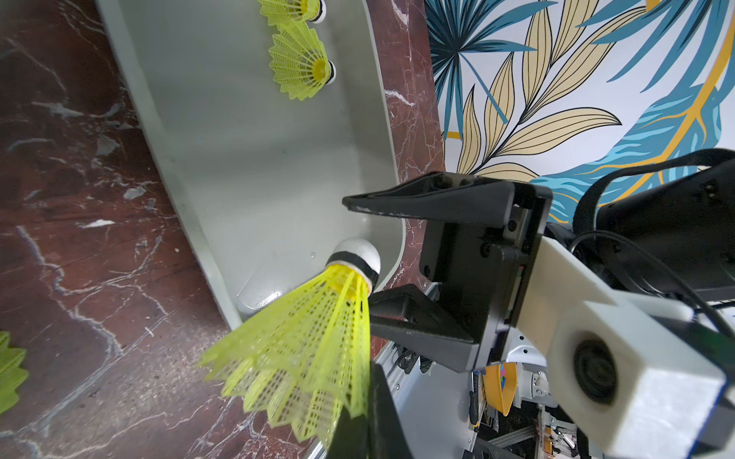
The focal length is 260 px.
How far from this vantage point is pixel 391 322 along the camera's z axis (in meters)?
0.140

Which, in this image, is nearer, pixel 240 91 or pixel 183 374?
pixel 183 374

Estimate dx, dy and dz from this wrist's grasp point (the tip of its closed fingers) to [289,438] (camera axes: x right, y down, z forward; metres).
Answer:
(-0.086, 0.170, 0.192)

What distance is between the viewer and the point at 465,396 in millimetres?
757

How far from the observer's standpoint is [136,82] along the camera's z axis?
0.139 meters

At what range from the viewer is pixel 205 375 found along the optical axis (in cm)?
22.1

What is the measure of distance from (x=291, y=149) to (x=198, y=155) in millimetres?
96

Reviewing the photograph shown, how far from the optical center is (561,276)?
4.72 inches

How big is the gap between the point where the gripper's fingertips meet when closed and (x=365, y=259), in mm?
45

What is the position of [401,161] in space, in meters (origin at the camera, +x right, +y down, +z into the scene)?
(0.066, -0.120, 0.490)

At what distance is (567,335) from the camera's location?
99 mm

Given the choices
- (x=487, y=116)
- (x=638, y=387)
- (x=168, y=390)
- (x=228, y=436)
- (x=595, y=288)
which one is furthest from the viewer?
(x=487, y=116)

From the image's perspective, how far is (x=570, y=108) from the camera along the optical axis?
534 millimetres

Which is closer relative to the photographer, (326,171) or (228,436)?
(228,436)

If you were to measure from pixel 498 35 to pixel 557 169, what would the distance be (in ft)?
1.006

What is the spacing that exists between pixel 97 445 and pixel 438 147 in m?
0.667

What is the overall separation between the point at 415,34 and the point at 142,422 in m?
0.679

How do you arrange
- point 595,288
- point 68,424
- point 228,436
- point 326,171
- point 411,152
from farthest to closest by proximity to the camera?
1. point 411,152
2. point 326,171
3. point 228,436
4. point 68,424
5. point 595,288

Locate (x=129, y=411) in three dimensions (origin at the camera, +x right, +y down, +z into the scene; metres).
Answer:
(-0.169, 0.122, 0.183)

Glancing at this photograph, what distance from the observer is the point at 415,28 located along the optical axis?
21.28 inches

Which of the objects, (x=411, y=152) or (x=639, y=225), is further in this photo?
(x=411, y=152)

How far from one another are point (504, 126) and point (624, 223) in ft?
1.793

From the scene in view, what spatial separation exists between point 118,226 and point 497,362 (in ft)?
0.868

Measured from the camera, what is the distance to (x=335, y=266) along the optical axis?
0.388 ft

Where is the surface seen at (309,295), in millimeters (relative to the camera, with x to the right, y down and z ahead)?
(-25, 27, 110)

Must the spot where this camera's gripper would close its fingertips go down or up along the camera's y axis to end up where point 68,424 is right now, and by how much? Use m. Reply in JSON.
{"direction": "down", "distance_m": 0.064}

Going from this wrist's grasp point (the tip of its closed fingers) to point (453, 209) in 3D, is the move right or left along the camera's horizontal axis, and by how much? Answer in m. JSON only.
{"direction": "right", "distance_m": 0.042}
